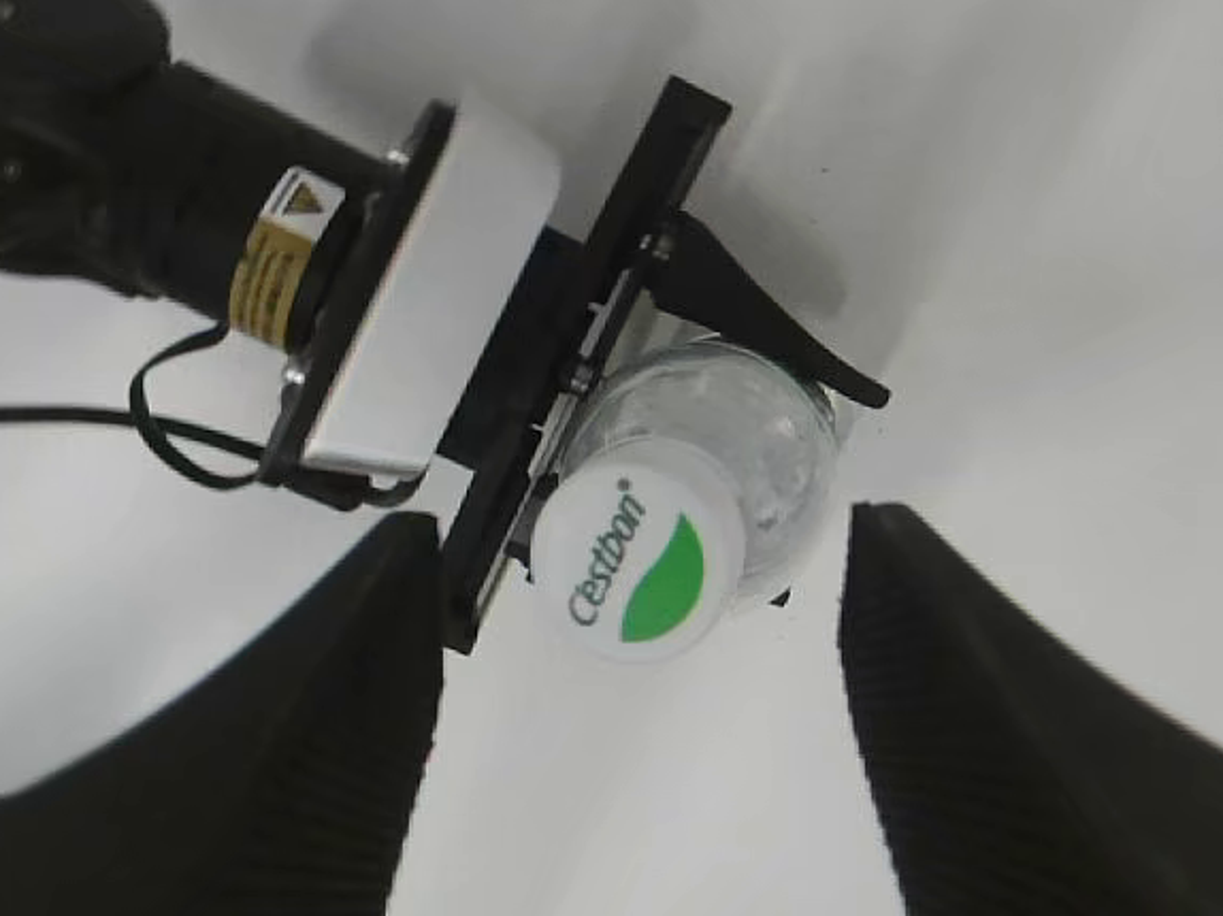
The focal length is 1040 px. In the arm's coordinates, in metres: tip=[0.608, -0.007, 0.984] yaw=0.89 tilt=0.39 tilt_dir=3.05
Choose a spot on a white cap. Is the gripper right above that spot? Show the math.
White cap: pixel (640, 537)
Going straight down, the gripper lands at: (678, 538)
Offset right in the image ~ -0.005 m
Offset up in the image ~ 0.000 m
Image right, in the arm's axes = (cos(yaw), sin(yaw)) = (cos(0.89), sin(0.89)) = (0.629, 0.777)
Image up, in the arm's axes = (-sin(yaw), cos(yaw)) = (-0.777, 0.629)
Move = offset right * image right + offset up * image up = -0.005 * (0.629, 0.777) + 0.000 * (-0.777, 0.629) = (-0.003, -0.004) m
New position = tip + move = (0.608, -0.007) + (-0.003, -0.004) = (0.605, -0.011) m
Length of the move = sqrt((-0.003)**2 + (-0.004)**2) = 0.005 m
Lined up (within 0.02 m)? 0.005 < 0.02, so yes
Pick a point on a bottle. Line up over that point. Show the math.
Bottle: pixel (697, 467)
Going straight down, the gripper lands at: (678, 538)
Offset right in the image ~ 0.002 m
Offset up in the image ~ 0.009 m
Image right, in the arm's axes = (cos(yaw), sin(yaw)) = (cos(0.89), sin(0.89)) = (0.629, 0.777)
Image up, in the arm's axes = (-sin(yaw), cos(yaw)) = (-0.777, 0.629)
Move = offset right * image right + offset up * image up = 0.002 * (0.629, 0.777) + 0.009 * (-0.777, 0.629) = (-0.006, 0.007) m
New position = tip + move = (0.608, -0.007) + (-0.006, 0.007) = (0.602, 0.000) m
Length of the move = sqrt((-0.006)**2 + 0.007**2) = 0.009 m
Lined up before the move (within 0.02 m)? 0.009 < 0.02, so yes
